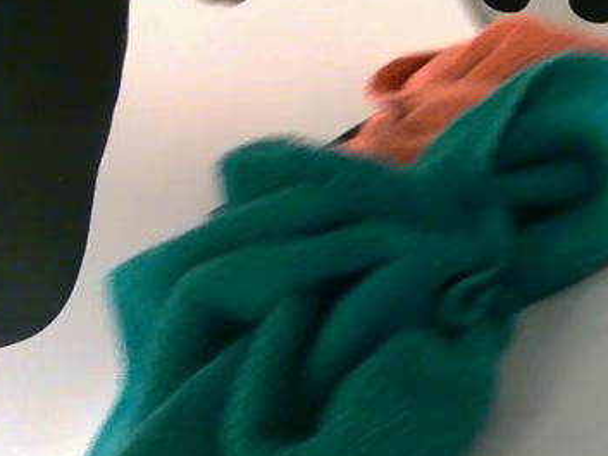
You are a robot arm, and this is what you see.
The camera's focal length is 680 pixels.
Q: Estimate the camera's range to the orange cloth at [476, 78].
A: About 389 mm.
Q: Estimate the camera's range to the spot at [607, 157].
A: About 251 mm.
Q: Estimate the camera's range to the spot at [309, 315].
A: About 239 mm.
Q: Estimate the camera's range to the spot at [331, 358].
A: About 229 mm.
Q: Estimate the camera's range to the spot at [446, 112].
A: About 369 mm.
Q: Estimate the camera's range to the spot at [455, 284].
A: About 245 mm.
